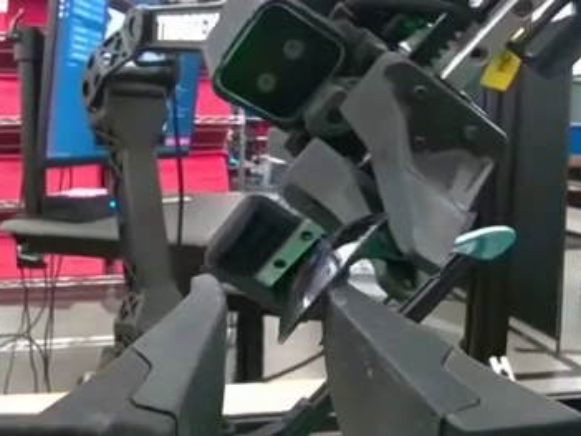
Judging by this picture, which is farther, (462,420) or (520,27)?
(520,27)

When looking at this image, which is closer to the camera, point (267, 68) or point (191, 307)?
point (191, 307)

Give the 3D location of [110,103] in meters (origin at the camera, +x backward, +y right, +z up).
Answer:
(-0.494, -0.173, 0.109)

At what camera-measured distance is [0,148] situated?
2.277 metres

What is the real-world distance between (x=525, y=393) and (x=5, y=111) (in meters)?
2.590

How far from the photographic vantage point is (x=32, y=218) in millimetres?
1113

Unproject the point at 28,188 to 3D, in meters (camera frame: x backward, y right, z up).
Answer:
(-1.101, -0.565, 0.064)

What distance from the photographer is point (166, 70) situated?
0.529 m

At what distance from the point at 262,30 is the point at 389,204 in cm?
8.9

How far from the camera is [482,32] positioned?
0.658 ft

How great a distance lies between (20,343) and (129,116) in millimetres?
2508

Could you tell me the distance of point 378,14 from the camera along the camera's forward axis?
0.221 m

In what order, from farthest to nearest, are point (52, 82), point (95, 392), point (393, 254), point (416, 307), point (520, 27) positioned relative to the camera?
1. point (52, 82)
2. point (416, 307)
3. point (520, 27)
4. point (393, 254)
5. point (95, 392)

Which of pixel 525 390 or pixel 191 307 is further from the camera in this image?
pixel 191 307

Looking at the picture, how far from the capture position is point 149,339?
0.241 ft

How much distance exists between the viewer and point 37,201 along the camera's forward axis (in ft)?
3.629

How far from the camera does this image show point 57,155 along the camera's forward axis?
991 millimetres

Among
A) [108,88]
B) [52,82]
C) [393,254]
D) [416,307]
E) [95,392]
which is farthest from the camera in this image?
[52,82]

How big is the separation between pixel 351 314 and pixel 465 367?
0.084 feet

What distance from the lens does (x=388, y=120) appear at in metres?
0.187

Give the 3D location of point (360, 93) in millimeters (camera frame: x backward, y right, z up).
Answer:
(-195, 24, 44)

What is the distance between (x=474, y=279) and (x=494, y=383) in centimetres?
55.6

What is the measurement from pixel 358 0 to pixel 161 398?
199 millimetres
